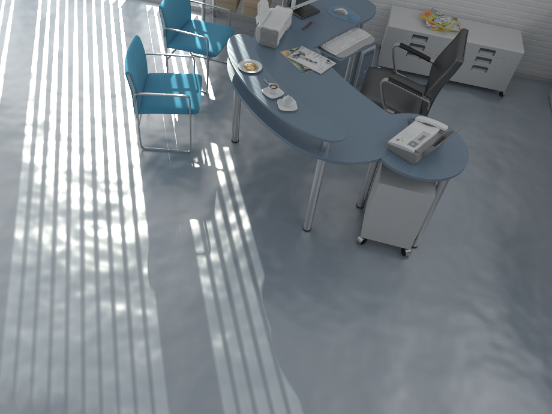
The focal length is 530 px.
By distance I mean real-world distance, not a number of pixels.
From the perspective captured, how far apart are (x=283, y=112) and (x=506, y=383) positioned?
2077 millimetres

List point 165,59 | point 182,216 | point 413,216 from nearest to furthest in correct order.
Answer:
point 413,216 → point 182,216 → point 165,59

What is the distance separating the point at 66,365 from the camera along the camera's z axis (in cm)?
295

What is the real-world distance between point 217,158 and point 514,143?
2.60 metres

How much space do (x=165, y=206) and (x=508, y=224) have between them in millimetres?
2549

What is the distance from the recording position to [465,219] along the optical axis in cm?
402

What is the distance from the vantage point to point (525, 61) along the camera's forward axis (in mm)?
5348

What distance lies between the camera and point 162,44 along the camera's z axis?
5211mm

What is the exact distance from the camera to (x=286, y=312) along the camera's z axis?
10.9 feet

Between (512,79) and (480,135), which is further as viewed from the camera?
(512,79)

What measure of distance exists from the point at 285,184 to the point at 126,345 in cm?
169

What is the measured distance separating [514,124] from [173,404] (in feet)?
12.6

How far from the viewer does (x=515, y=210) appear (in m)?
4.13

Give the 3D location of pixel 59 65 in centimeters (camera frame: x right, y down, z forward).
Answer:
(-197, -129, 482)

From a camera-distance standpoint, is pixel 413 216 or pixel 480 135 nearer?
pixel 413 216

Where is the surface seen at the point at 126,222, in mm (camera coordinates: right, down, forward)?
(-1040, 106, 3676)

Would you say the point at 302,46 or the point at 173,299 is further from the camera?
the point at 302,46

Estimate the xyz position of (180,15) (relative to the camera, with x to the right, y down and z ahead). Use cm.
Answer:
(-84, -167, 463)

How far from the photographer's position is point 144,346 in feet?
10.1

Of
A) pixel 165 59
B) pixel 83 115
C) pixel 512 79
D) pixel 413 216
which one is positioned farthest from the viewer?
pixel 512 79

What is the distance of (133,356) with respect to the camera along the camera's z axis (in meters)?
3.03

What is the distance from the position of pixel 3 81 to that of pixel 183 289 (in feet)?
8.84

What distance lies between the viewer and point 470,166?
14.5 feet
